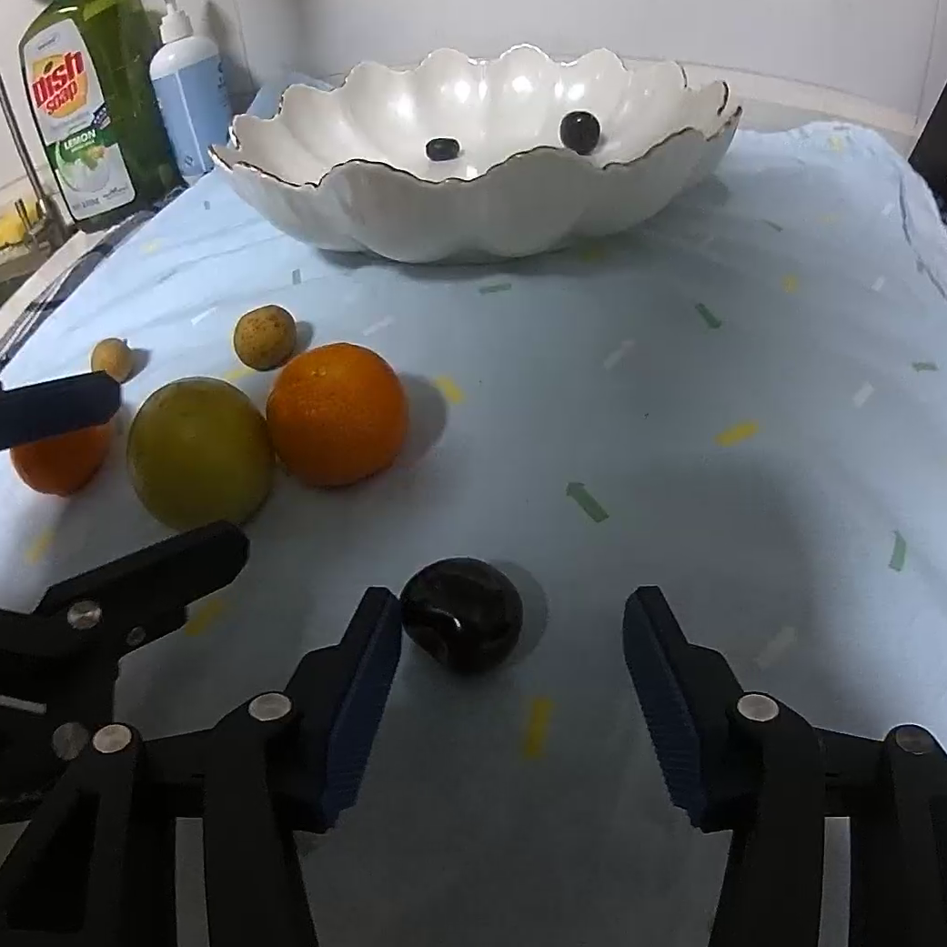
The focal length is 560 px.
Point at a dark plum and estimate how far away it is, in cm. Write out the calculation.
Location: (463, 614)
Opposite edges: (416, 573), (512, 652)
Span in pixels = √((512 - 416)² + (652 - 573)²) = 124 px
True span ≈ 2.9 cm
Depth = focal length × true span / span in pixels = 560 × 2.9 / 124 = 13.1 cm
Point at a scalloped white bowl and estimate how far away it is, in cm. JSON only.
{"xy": [468, 223], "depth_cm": 20.0}
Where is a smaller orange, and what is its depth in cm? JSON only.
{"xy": [59, 453], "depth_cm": 15.9}
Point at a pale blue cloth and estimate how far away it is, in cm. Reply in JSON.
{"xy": [821, 367], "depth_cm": 19.3}
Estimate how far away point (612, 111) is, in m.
0.326
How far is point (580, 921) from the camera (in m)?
0.087
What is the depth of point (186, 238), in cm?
30.5
